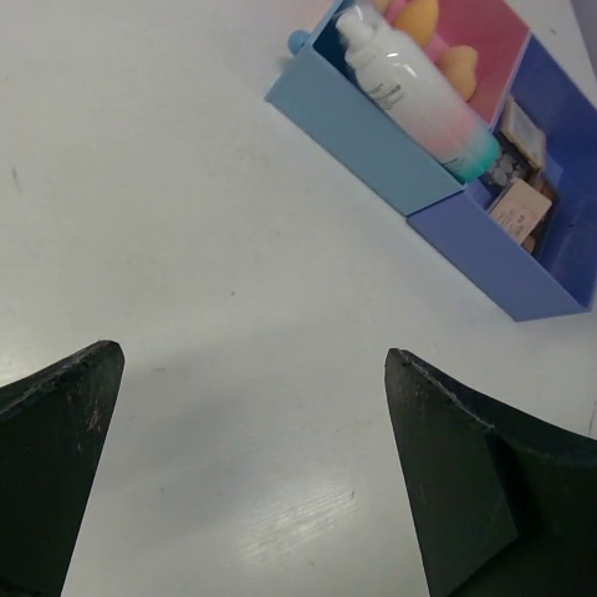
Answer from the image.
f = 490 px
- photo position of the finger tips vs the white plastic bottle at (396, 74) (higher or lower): lower
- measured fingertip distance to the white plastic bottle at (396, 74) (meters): 0.261
